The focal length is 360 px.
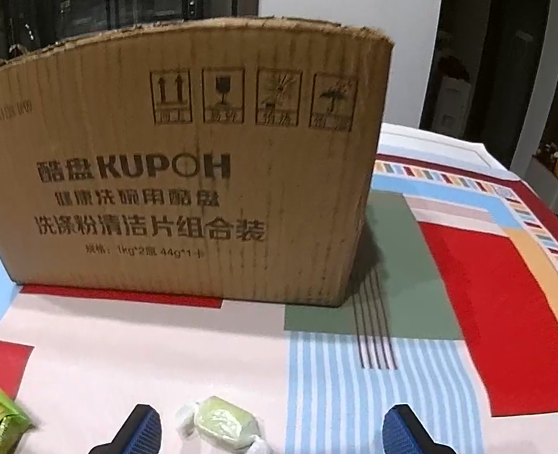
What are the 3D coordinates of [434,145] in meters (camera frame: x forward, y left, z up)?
(0.507, -0.233, 0.133)

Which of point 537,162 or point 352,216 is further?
point 537,162

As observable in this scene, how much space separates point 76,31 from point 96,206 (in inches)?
148.97

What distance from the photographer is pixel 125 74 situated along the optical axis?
13.1 centimetres

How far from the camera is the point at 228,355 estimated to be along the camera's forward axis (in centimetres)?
17.5

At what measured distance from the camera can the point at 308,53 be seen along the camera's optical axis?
0.414ft

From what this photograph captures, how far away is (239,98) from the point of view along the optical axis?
0.451 feet

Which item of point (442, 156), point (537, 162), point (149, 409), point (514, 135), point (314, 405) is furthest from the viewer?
point (514, 135)

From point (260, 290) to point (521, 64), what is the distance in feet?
9.579

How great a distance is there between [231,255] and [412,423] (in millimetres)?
122

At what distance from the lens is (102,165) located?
6.13 inches

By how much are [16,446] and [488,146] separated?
3253 mm

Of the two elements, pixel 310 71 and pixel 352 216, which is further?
pixel 352 216

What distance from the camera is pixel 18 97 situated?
0.132 meters

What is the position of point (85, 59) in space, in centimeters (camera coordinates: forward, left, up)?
(12.6, 7.9, 7.6)

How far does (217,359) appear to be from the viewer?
0.172 m

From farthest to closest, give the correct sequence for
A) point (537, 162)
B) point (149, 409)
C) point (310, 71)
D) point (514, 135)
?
point (514, 135) > point (537, 162) > point (310, 71) > point (149, 409)

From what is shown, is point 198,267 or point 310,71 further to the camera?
point 198,267

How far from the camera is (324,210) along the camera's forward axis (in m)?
0.167

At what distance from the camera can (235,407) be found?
0.139 meters

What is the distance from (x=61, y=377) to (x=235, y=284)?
0.363 feet

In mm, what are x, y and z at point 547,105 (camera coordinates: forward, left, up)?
(1756, -1682, 896)

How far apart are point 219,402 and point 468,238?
0.252m
